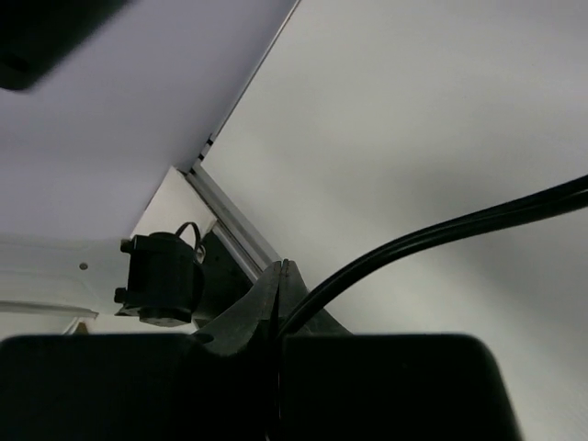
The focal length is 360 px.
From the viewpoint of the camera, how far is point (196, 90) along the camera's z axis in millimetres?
586

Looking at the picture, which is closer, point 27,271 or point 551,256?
point 551,256

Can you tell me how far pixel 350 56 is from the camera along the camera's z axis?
43.2 cm

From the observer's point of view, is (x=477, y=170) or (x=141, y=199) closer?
(x=477, y=170)

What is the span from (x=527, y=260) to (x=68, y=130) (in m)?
0.58

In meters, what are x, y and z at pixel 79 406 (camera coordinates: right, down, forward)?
(-0.018, 0.015, 0.030)

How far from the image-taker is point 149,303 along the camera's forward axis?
1.070 feet

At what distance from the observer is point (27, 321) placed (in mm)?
693

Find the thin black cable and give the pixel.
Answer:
(442, 234)

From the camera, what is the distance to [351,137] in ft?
1.31

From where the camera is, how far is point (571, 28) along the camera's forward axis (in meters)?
0.28

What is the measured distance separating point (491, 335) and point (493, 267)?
5.1 cm

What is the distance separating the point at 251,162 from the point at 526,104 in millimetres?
326

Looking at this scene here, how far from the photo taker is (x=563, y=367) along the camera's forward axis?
0.24 meters

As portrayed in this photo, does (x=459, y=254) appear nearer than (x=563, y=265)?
No

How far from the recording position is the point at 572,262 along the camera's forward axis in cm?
24.7

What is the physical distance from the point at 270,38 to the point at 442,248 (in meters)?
0.43

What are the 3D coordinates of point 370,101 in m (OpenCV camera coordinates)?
(0.082, -0.133, 0.395)
